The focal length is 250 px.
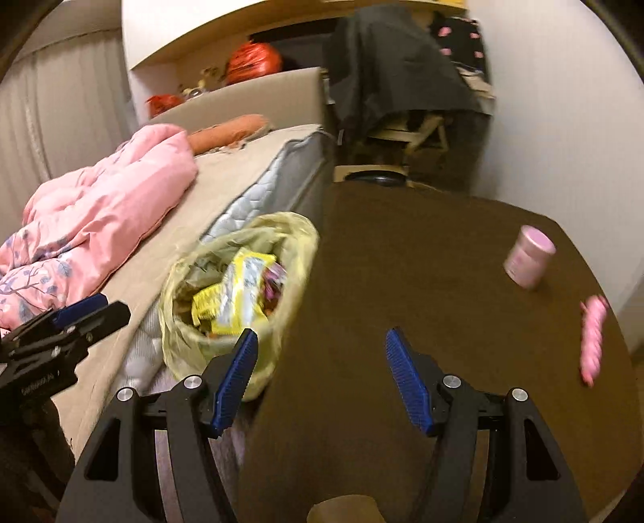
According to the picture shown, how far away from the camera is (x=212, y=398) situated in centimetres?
6.8

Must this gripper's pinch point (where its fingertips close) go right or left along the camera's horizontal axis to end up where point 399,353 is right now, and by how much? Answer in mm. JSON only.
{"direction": "right", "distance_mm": 31}

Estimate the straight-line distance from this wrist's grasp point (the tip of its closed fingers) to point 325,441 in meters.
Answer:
0.100

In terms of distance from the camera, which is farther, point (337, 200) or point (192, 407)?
point (337, 200)

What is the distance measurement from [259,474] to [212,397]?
0.134 meters

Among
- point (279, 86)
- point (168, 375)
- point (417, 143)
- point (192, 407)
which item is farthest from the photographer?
point (279, 86)

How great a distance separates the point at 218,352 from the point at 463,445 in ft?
0.852

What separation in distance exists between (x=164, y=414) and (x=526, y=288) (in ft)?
1.270

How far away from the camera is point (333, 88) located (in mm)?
920

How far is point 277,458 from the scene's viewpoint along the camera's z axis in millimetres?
149

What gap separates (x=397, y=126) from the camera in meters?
0.970

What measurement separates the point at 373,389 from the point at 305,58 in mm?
2224

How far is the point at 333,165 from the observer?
1.412 meters

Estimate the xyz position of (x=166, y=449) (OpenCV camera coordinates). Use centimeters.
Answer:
(-18.7, 21.5, 19.4)

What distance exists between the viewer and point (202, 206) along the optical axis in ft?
1.627

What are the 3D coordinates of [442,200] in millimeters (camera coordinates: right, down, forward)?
(229, -132, 421)

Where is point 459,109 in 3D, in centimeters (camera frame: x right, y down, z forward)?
(55.9, -65.8, 74.5)

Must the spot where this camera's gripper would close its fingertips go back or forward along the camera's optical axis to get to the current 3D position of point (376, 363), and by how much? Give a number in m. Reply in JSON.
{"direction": "forward", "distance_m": 0.078}

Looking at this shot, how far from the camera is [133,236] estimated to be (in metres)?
0.380

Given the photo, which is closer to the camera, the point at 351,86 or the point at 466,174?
the point at 351,86

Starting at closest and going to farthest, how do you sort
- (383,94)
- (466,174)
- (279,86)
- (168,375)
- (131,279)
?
1. (168,375)
2. (131,279)
3. (383,94)
4. (279,86)
5. (466,174)

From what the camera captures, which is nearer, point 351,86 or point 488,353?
point 488,353

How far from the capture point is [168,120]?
123.6cm

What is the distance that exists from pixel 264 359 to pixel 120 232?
0.377 m

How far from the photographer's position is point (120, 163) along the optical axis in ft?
1.946

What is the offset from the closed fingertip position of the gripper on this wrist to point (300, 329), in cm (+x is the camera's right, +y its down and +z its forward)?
(-2.3, 2.2, 11.2)

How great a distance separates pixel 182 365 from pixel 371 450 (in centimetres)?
25.0
